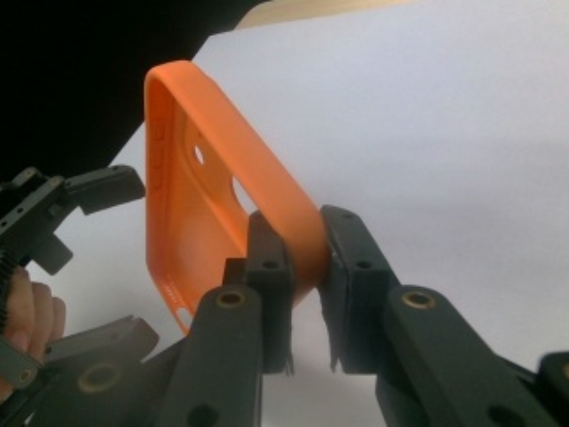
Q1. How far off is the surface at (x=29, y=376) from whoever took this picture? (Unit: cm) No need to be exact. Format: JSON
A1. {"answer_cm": 14}

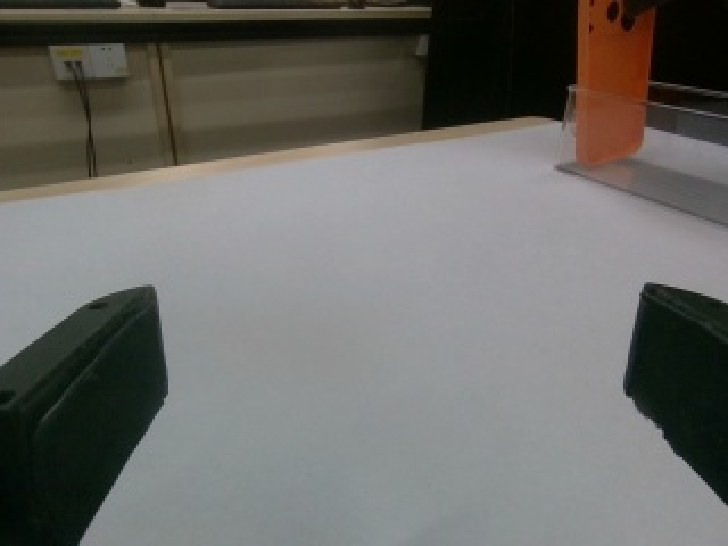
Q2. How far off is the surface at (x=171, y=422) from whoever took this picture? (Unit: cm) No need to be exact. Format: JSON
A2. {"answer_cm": 19}

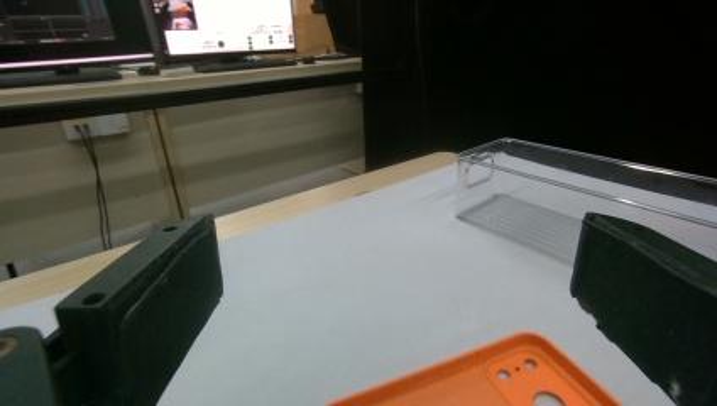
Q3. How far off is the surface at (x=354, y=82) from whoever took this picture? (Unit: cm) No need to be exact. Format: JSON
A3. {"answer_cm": 131}

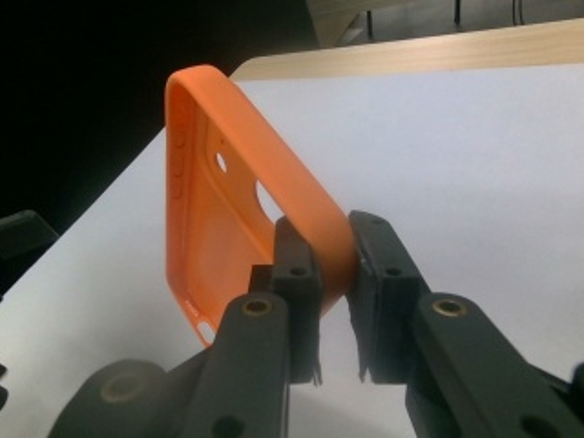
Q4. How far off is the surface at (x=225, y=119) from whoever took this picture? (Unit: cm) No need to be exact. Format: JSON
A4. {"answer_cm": 10}

